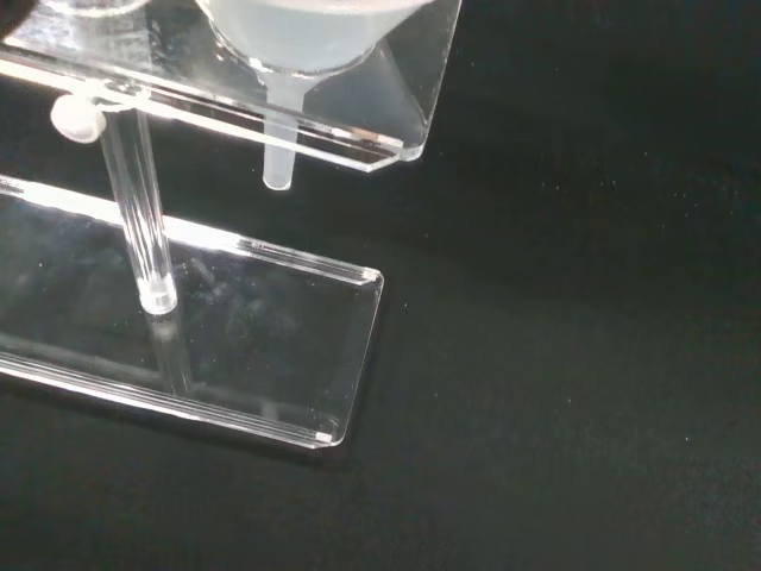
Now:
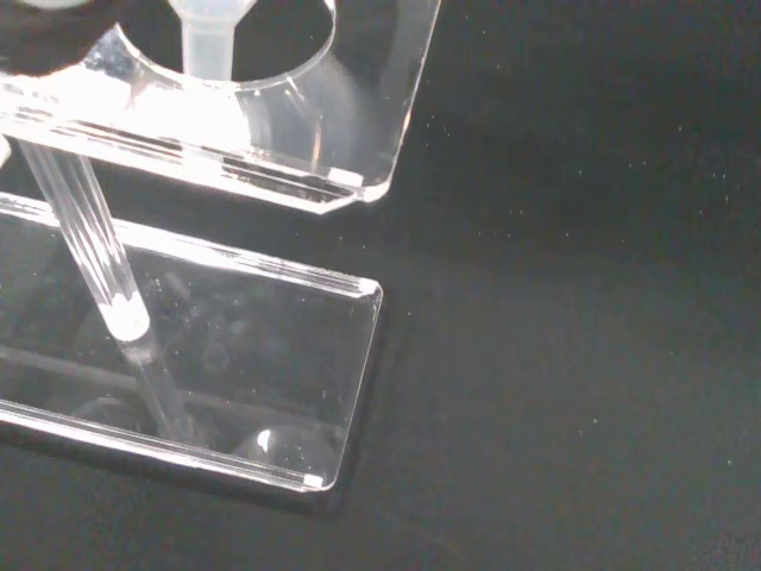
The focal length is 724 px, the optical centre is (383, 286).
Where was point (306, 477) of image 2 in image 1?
[317, 434]
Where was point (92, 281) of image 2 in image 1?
[136, 256]
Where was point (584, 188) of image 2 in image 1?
[560, 198]
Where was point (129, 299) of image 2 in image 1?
[163, 276]
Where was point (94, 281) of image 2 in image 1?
[138, 257]
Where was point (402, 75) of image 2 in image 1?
[429, 69]
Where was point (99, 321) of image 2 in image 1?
[134, 295]
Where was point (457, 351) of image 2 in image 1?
[448, 333]
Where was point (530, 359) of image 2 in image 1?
[513, 342]
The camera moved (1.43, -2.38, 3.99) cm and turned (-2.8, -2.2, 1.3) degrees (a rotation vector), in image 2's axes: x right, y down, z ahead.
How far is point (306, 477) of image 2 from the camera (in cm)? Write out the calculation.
In image 1: (317, 434)
Lens distortion: small
Without the rotation = (317, 434) rotated by (2.8, 2.2, -1.3) degrees = (348, 398)
Parallax in y = 398 − 477 = -79 px
Pixels from centre = 398 − 286 = 112 px
Depth = (focal length × move down − pixels from centre × move ahead) ÷ parallax = (724 × (-2.38) − 112 × 3.99) ÷ (-79) = (-1723.12 − 446.88) ÷ (-79) = -2170 ÷ (-79) = 27.5 cm
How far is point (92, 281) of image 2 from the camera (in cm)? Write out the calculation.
In image 1: (136, 256)
Lens distortion: small
Without the rotation = (136, 256) rotated by (2.8, 2.2, -1.3) degrees = (165, 226)
Parallax in x = 165 − 92 = 73 px
Pixels from centre = 165 − 383 = -218 px
Depth = (focal length × move right − pixels from centre × move ahead) ÷ parallax = (724 × 1.43 − (-218) × 3.99) ÷ 73 = (1035.32 − (-869.82)) ÷ 73 = 1905.14 ÷ 73 = 26.1 cm
